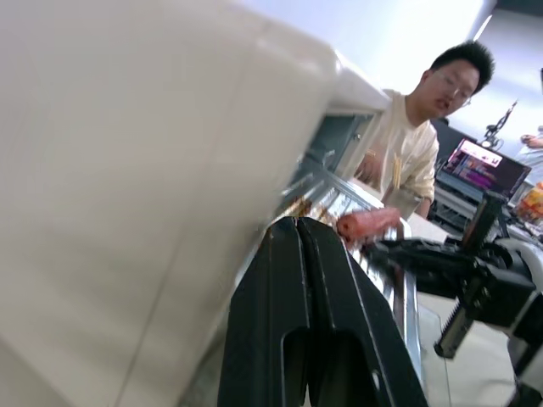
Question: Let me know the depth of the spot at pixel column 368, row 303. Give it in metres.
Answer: It's roughly 0.063 m from the lens.

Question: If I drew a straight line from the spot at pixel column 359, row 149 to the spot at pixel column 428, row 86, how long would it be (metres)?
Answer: Best guess: 0.719 m.

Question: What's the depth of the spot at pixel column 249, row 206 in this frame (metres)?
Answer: It's about 0.085 m away.

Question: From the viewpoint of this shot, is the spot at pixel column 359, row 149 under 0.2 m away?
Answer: no

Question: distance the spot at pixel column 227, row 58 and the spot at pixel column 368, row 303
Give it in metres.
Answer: They're about 0.063 m apart.

